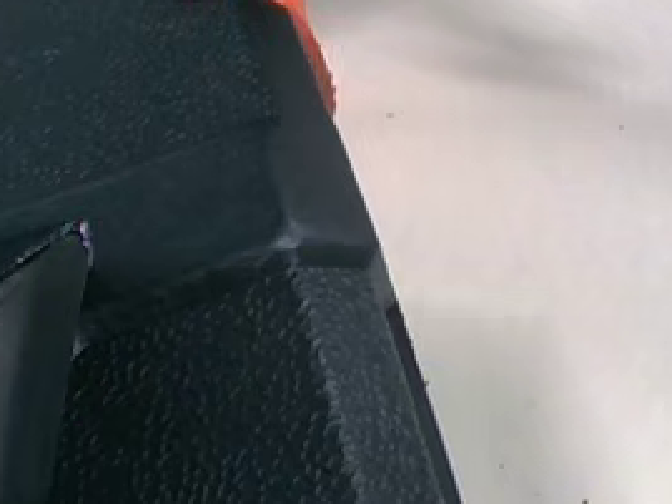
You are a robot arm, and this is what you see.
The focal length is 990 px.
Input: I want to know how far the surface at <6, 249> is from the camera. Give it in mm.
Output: I'd estimate 89mm.
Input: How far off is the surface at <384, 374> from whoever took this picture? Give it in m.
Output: Maybe 0.104m.
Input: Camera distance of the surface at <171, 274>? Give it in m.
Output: 0.105m.
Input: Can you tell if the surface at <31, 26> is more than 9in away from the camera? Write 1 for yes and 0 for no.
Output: 0
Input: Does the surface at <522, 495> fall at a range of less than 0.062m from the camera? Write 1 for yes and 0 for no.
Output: 0
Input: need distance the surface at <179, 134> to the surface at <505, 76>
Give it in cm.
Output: Straight line: 8.2cm.
